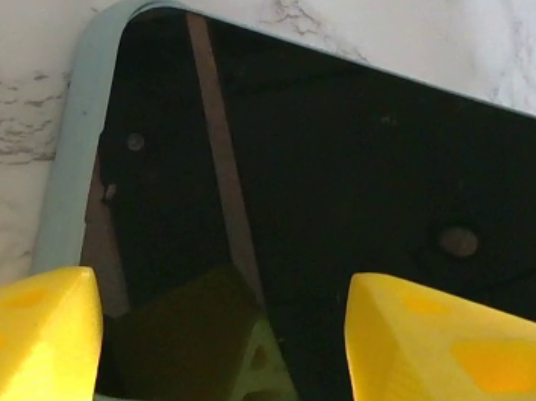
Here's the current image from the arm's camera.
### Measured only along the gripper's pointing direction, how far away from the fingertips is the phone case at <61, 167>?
0.016 meters

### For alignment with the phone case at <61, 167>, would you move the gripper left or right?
Left

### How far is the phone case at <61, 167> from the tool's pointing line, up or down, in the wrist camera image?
Up by 0.015 meters

